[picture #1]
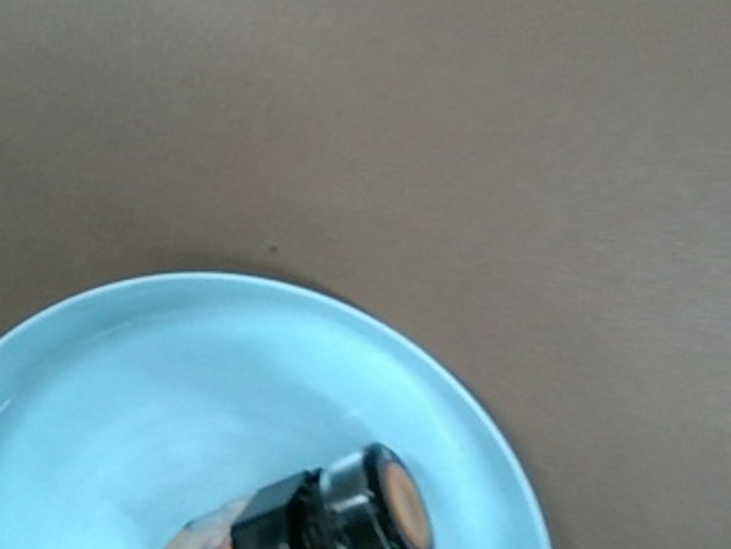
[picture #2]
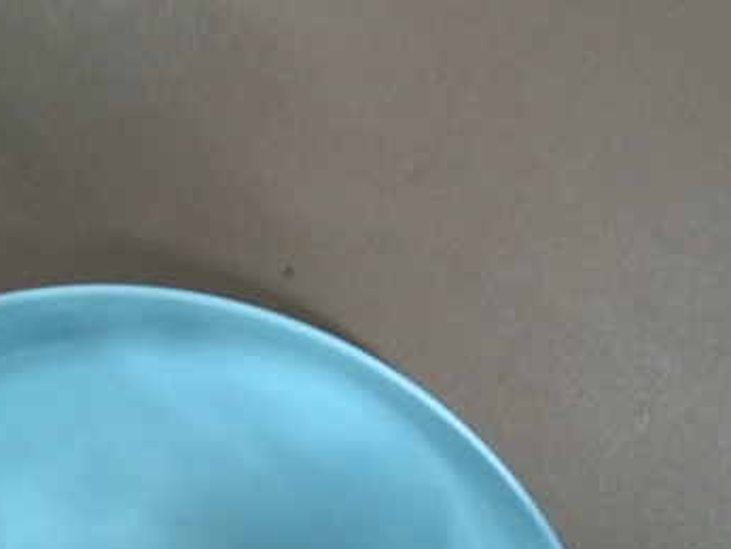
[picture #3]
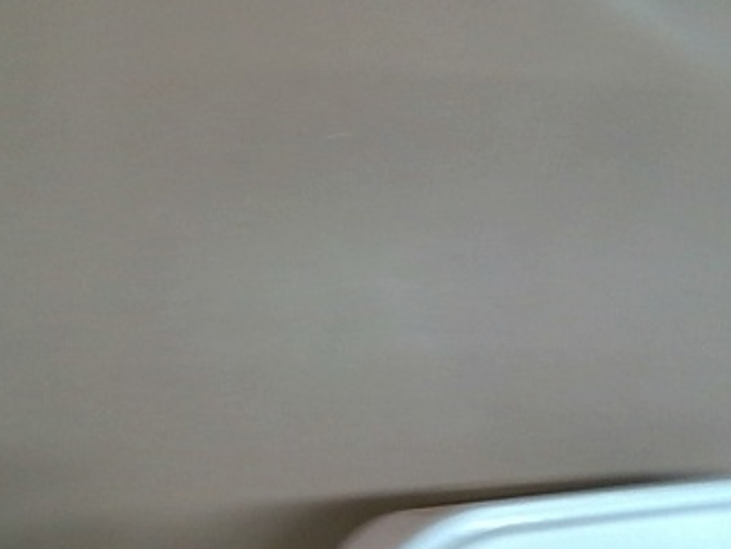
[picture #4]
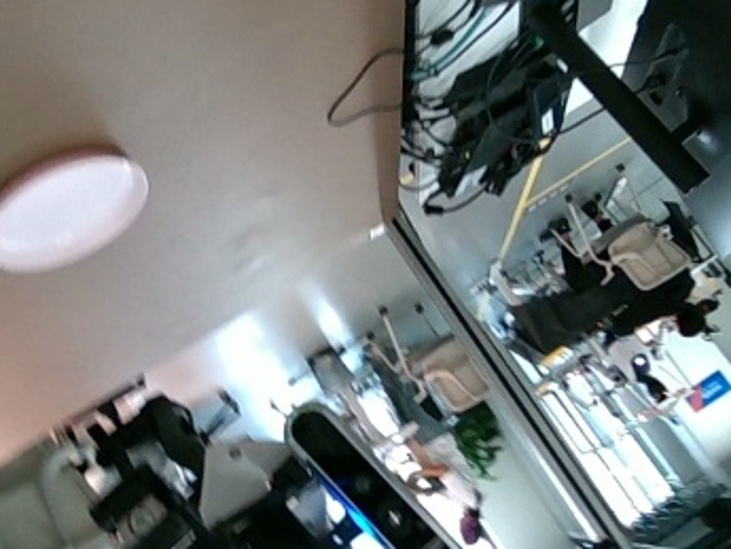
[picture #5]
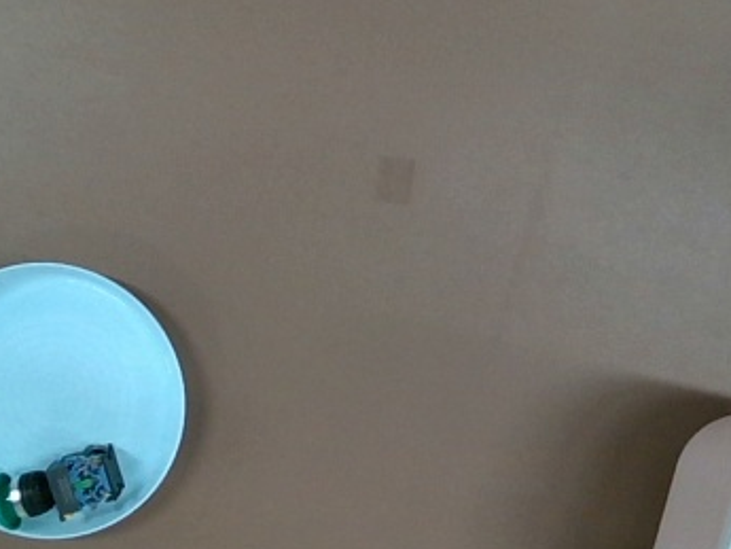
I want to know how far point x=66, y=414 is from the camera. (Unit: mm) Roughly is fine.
Close to 543 millimeters.
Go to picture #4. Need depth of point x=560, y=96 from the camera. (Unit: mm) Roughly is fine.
Close to 1301 millimeters.
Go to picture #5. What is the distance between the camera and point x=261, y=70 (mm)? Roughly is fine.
Roughly 538 millimeters from the viewpoint.
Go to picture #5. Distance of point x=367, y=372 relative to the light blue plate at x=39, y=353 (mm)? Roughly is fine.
That's roughly 222 millimeters.
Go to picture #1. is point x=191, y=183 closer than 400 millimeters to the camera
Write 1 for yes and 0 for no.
1
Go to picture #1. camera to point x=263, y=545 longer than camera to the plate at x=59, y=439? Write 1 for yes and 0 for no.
0
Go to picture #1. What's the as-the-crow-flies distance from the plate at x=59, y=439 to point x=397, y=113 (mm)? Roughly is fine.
Looks like 135 millimeters.
